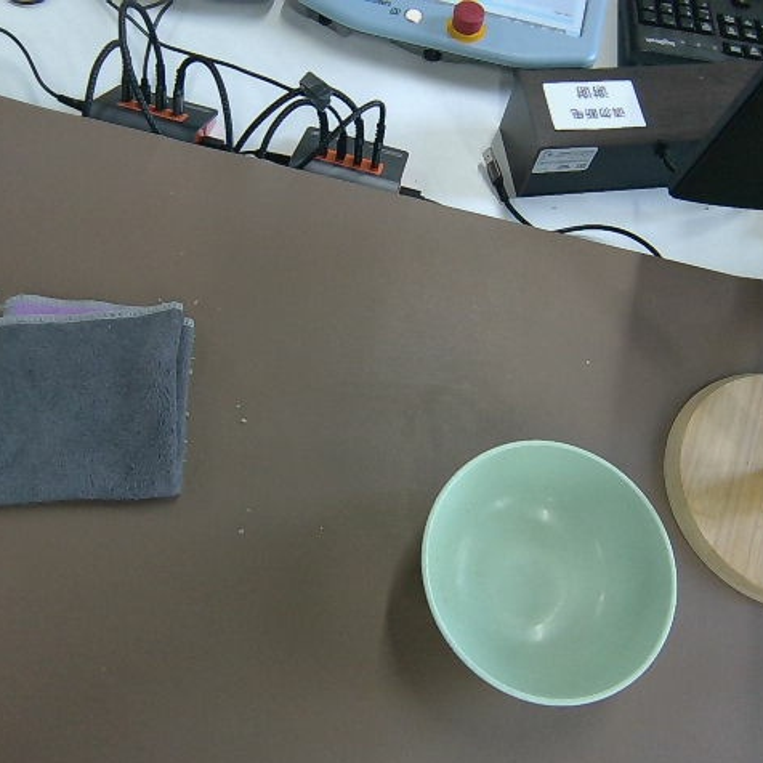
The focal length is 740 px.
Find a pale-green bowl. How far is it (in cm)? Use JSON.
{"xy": [547, 560], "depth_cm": 42.8}
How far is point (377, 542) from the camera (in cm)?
43.5
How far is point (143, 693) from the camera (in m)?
0.40
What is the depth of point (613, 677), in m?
0.37
